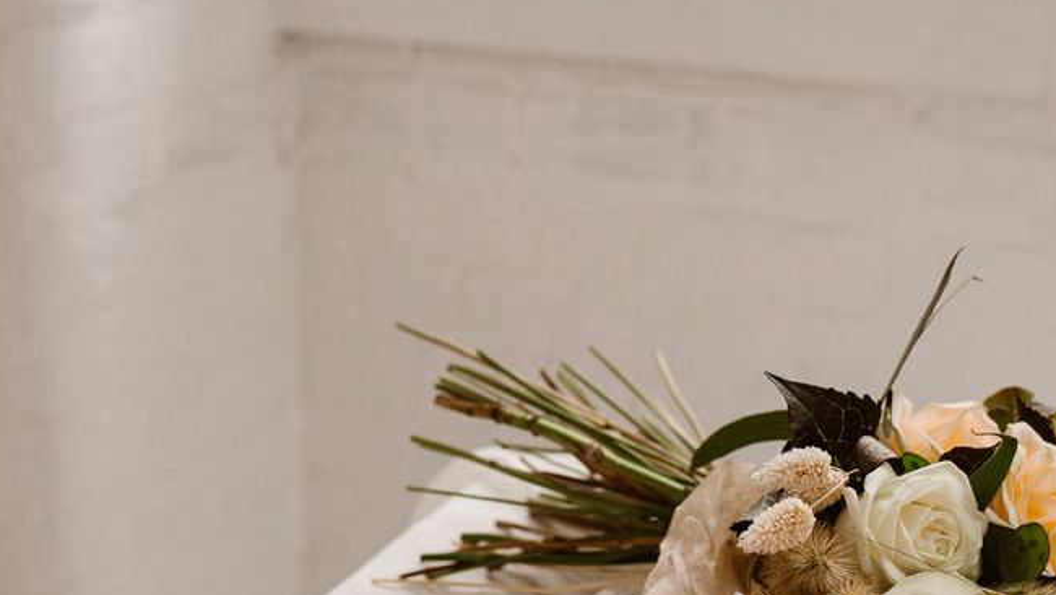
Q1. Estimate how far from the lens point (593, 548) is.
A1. about 1048 mm

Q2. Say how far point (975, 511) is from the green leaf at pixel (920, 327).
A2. about 111 mm

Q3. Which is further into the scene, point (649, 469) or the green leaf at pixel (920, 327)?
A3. point (649, 469)

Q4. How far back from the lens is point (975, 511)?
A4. about 781 mm

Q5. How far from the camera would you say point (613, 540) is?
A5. about 1036 mm

